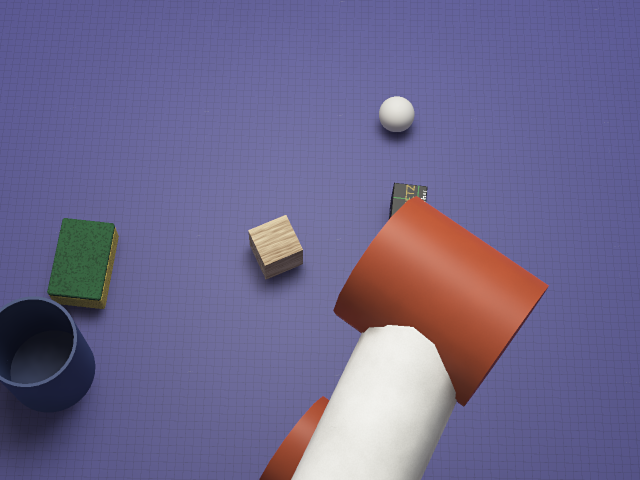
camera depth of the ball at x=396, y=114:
122.2 centimeters
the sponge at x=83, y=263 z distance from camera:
115.3 centimeters
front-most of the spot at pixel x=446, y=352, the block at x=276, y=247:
the spot at pixel x=446, y=352
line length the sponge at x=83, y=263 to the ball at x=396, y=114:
37.3 centimeters
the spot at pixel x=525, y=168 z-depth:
124.3 centimeters
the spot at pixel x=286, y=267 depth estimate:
118.1 centimeters
